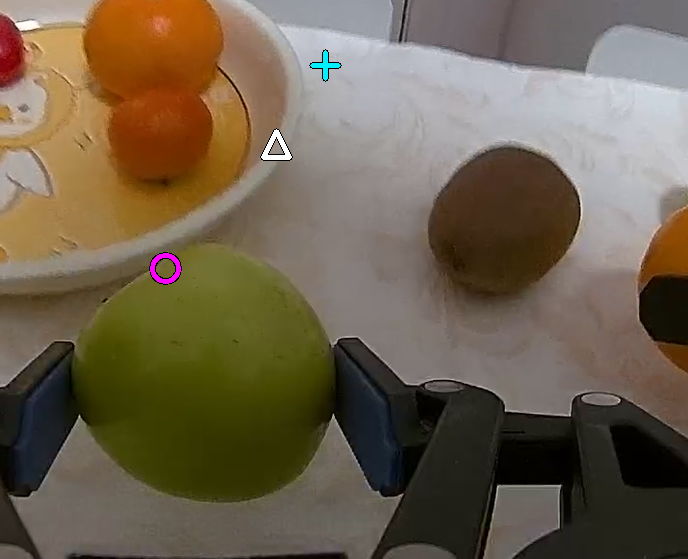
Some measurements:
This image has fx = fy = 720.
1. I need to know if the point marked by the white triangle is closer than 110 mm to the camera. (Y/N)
N
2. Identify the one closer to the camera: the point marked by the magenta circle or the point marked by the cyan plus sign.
the point marked by the magenta circle
